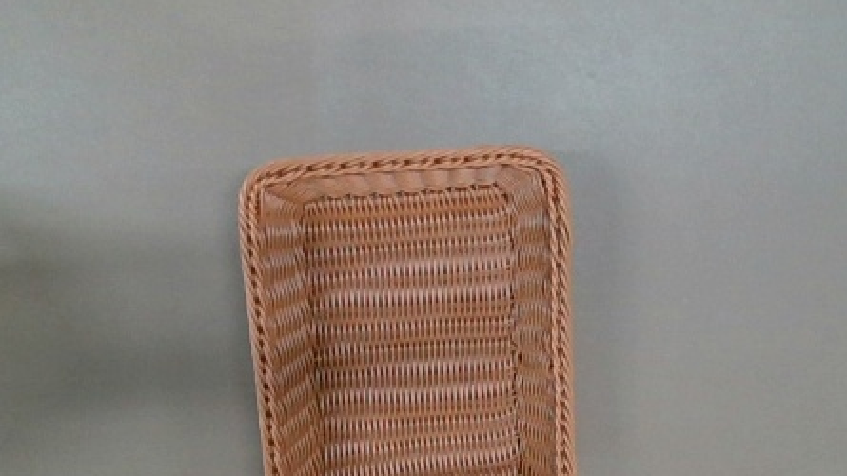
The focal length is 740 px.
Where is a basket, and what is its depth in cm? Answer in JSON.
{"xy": [408, 275], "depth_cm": 61.1}
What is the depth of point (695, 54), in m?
0.586
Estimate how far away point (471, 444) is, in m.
0.638
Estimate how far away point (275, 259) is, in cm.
57.5
